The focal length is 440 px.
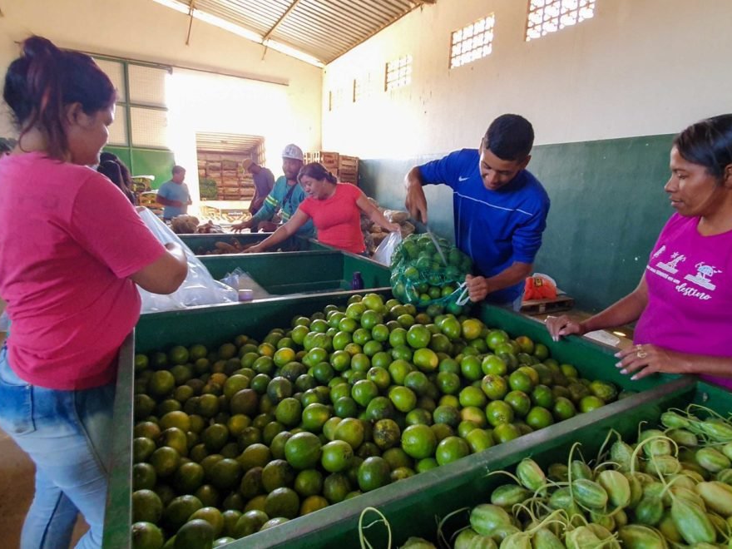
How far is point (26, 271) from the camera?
1232mm

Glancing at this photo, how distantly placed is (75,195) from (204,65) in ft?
42.8

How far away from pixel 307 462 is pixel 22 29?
13793mm

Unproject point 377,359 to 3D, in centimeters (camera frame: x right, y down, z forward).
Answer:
(5, 32, 165)

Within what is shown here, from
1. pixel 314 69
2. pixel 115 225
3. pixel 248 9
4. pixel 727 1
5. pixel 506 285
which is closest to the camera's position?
pixel 115 225

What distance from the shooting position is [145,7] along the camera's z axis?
37.8 feet

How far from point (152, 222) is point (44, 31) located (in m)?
11.6

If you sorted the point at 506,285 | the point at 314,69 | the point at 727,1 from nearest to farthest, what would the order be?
the point at 506,285, the point at 727,1, the point at 314,69

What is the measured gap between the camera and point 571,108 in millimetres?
5121

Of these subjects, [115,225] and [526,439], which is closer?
[526,439]

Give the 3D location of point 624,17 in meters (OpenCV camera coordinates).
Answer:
(2.71, -2.70, 4.44)

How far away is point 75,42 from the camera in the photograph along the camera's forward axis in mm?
11053

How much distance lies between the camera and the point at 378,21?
9655 mm

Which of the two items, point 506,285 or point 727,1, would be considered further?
point 727,1

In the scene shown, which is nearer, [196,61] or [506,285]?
[506,285]

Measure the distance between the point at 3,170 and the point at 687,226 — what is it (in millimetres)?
2164

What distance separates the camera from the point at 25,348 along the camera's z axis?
133 cm

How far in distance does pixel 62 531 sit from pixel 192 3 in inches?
518

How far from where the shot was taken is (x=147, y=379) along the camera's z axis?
163 cm

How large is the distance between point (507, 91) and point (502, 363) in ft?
18.4

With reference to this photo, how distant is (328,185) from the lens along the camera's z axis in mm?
3750

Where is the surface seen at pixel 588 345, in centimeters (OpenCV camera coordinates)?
(87, 28, 166)

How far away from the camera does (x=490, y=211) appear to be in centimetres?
238
